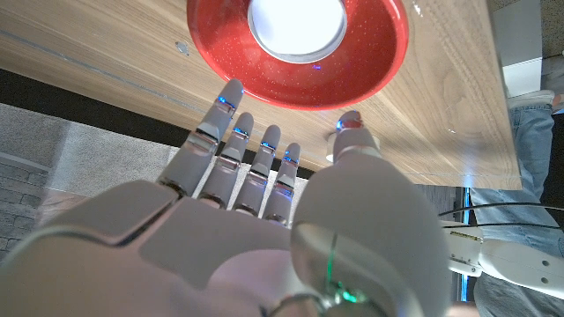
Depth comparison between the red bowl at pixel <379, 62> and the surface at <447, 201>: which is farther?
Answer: The surface at <447, 201> lies farther out.
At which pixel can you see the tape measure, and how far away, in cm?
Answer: I don't see the tape measure anywhere in the frame.
